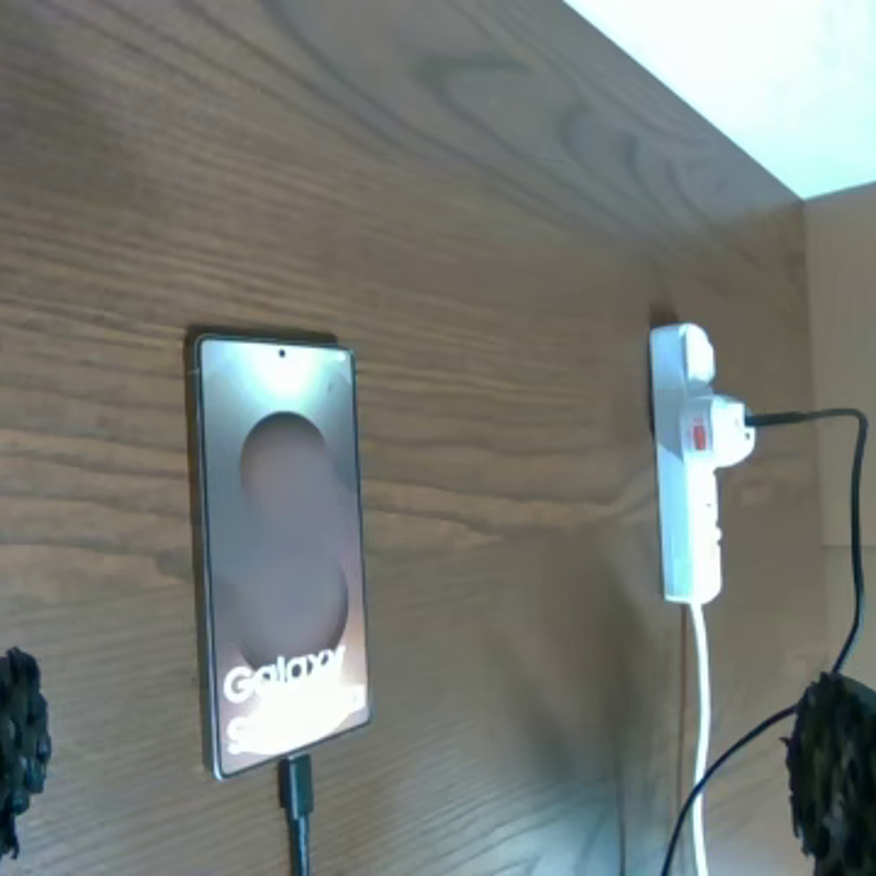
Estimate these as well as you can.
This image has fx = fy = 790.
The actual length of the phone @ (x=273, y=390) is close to 16.1 cm.
